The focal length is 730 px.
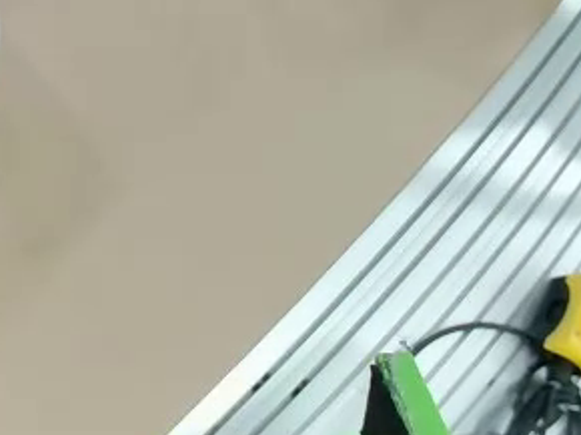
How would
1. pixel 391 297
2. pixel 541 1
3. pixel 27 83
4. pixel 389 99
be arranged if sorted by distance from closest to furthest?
pixel 27 83, pixel 389 99, pixel 541 1, pixel 391 297

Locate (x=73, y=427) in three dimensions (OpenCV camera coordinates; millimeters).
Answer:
(-130, 131, 420)

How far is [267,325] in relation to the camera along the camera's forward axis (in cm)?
46.3

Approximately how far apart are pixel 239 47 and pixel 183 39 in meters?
0.037

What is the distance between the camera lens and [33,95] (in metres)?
0.414

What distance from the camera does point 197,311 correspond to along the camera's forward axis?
447 mm

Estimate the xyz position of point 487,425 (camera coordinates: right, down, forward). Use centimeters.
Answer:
(20.2, 20.7, 69.6)

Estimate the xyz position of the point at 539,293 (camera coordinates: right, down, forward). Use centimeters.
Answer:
(25.8, 7.8, 71.8)

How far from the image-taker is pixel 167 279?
441 mm

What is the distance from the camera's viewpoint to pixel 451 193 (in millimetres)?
681

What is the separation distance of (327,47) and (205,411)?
1.046 feet

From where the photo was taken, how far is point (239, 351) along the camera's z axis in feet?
1.497

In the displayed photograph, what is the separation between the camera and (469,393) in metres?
0.688

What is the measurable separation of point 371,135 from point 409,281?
0.216 m

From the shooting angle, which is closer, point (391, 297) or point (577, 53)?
point (391, 297)

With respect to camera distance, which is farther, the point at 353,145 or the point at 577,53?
the point at 577,53

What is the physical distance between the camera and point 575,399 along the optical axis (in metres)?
0.699

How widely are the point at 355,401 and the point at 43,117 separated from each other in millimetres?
385

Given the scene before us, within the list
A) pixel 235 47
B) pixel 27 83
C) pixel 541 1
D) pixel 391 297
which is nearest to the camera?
pixel 27 83

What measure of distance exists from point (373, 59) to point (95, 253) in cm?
22.8

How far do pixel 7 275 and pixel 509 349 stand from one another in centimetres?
49.8

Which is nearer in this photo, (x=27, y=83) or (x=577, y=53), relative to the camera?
(x=27, y=83)

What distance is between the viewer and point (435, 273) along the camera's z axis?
0.675 meters
